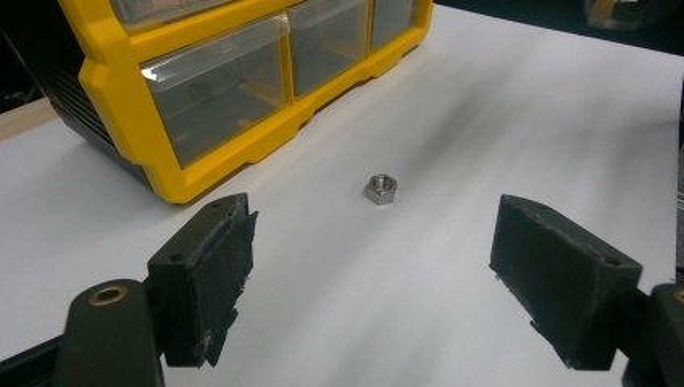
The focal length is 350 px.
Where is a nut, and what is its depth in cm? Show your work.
Position in the image: (381, 189)
Endpoints: (367, 189), (396, 189)
Span in pixels = 396 - 367 = 29 px
Real span ≈ 2.2 cm
Distance = focal length × real span / span in pixels = 350 × 2.2 / 29 = 26.6 cm
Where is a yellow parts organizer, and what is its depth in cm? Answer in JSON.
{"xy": [210, 73], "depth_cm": 23.5}
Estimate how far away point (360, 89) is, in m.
0.385
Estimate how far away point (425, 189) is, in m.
0.280
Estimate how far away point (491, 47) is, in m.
0.468
